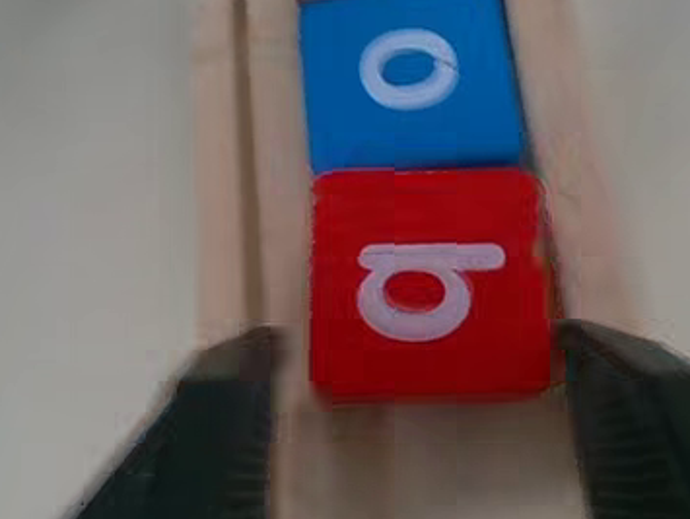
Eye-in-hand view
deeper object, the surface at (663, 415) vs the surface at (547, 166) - The surface at (547, 166)
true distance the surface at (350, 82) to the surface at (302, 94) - 1.3 centimetres
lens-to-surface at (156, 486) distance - 7.0 centimetres
